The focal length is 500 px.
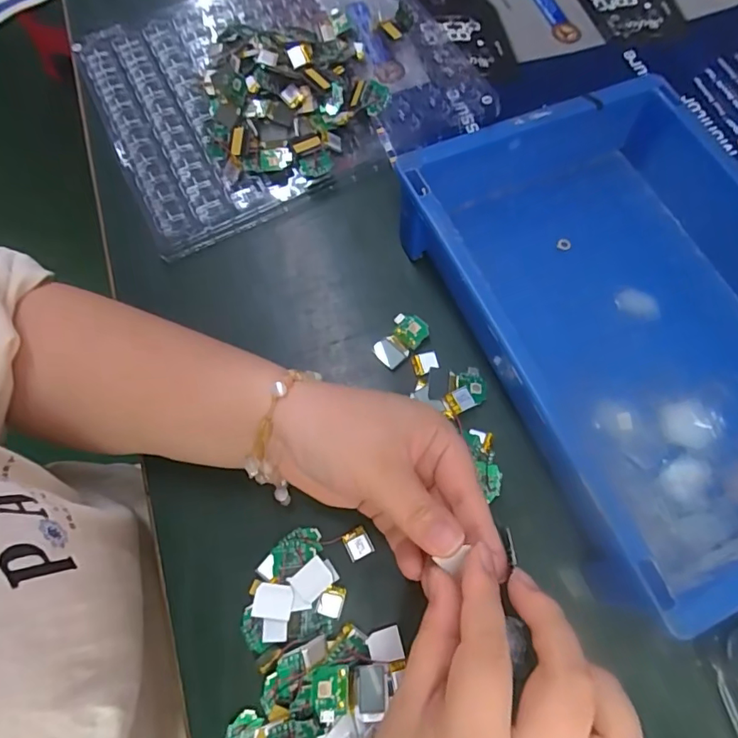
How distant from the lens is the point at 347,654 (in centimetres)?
27.4

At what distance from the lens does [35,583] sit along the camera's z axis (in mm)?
202

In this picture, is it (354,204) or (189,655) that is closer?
(189,655)

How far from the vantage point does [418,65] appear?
0.440 m

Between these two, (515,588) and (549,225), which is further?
(549,225)

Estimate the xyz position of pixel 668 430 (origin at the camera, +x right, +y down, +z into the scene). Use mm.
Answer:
(183, 38, 299)

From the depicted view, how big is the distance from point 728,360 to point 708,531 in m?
0.115

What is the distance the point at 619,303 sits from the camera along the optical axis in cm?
33.8

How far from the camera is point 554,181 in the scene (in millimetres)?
380

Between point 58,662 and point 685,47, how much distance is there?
64.0 cm

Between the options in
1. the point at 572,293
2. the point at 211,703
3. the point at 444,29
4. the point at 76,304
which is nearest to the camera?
the point at 211,703

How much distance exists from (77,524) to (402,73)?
0.421 m

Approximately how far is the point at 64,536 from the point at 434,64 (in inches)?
17.49

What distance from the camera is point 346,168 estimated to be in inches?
15.91

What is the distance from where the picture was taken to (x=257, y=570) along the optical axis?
0.983 feet

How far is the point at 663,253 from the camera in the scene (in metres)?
0.355

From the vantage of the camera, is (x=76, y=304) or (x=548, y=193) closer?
(x=76, y=304)

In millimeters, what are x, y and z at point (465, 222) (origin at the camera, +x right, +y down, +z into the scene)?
(71, -106, 367)

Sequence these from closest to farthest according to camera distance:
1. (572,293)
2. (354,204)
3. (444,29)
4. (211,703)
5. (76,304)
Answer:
1. (211,703)
2. (76,304)
3. (572,293)
4. (354,204)
5. (444,29)

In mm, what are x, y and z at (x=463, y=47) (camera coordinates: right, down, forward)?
(87, -293, 462)

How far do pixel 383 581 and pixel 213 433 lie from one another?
0.131 m

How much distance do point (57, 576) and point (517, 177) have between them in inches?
14.46

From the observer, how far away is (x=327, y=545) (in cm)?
30.4
